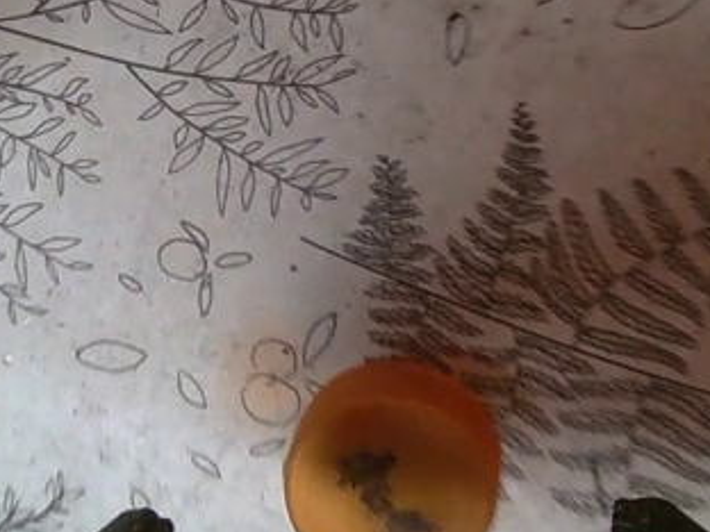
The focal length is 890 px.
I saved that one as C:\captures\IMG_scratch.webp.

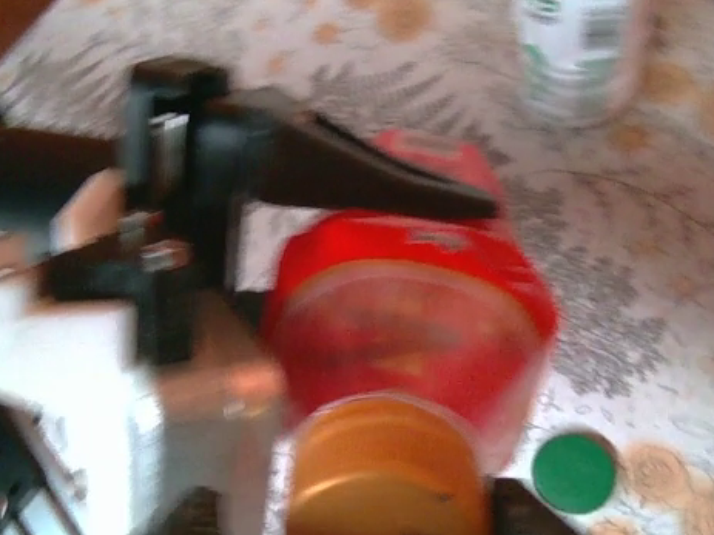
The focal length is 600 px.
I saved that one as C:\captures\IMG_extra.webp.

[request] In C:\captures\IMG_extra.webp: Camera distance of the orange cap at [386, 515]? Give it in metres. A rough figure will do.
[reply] 0.08
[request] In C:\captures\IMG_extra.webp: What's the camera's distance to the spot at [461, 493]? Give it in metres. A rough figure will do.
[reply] 0.08
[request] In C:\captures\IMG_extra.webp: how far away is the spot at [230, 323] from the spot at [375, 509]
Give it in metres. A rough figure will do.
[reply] 0.04
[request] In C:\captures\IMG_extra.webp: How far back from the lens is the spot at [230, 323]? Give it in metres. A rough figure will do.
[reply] 0.11
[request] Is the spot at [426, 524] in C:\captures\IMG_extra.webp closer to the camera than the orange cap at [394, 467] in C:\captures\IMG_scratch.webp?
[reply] Yes
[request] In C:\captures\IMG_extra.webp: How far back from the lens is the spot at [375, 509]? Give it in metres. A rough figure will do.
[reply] 0.08
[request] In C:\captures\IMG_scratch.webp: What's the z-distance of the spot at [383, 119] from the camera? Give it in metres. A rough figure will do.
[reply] 0.12
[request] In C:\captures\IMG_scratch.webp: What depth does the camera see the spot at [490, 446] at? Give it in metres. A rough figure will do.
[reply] 0.12
